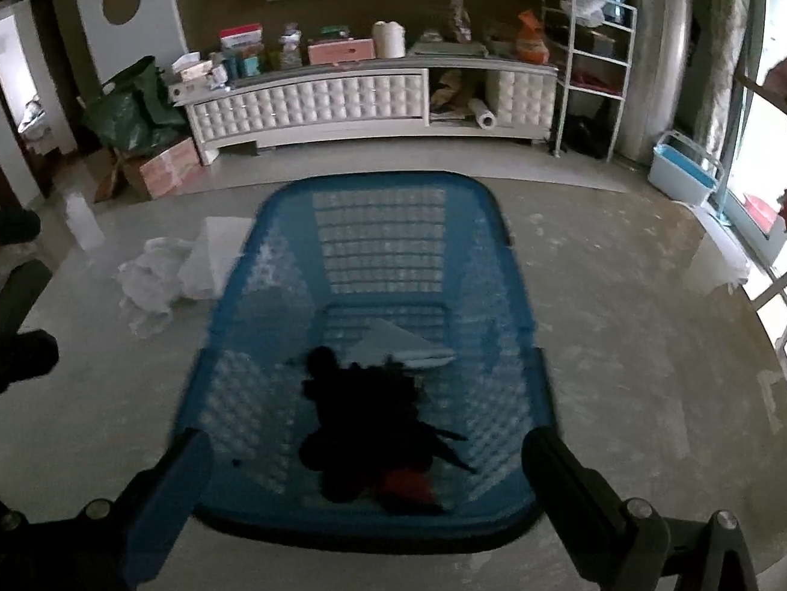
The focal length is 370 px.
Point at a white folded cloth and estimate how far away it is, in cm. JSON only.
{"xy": [401, 345], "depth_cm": 34.2}
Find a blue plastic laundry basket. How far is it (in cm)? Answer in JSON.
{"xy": [271, 286], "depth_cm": 27.5}
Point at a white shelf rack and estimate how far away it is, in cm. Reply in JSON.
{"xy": [588, 76], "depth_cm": 116.1}
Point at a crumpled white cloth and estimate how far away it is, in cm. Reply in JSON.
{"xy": [150, 280], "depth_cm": 43.2}
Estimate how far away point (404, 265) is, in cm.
34.1
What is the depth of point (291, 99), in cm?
136.6
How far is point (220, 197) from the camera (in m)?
0.570
